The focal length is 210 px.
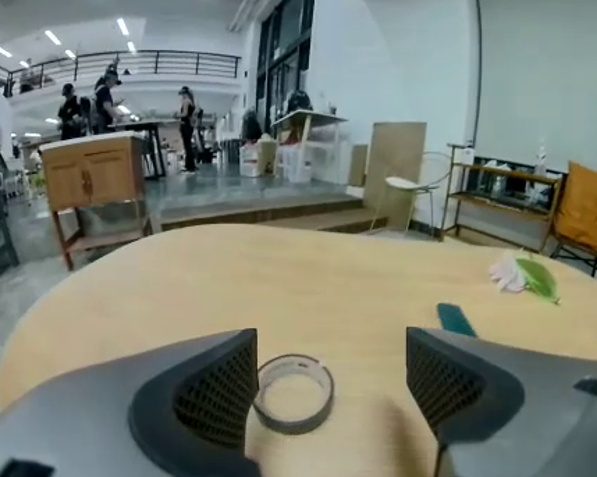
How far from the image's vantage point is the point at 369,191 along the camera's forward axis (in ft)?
6.865

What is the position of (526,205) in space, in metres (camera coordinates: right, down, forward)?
(1.585, -0.225, 0.955)

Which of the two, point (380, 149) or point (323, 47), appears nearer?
point (380, 149)

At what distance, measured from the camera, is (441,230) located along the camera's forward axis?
127.6 cm

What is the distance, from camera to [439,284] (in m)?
0.250

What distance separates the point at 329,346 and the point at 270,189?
1.865 m

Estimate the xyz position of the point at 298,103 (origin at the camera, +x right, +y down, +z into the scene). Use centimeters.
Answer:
(-4.5, -165.4, 232.7)

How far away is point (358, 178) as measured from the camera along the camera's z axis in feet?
7.265

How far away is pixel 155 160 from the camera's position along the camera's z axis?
267.2 cm

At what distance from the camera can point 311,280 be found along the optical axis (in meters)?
0.277

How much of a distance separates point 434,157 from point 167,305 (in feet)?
6.273

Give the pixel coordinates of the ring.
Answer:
[294, 415]

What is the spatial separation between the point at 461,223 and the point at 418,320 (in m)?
1.650

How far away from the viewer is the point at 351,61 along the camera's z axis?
199.1 centimetres

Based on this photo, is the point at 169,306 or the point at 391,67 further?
the point at 391,67

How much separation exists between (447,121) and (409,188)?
2.400 ft

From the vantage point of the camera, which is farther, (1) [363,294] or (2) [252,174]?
(2) [252,174]

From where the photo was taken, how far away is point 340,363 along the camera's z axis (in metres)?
0.160
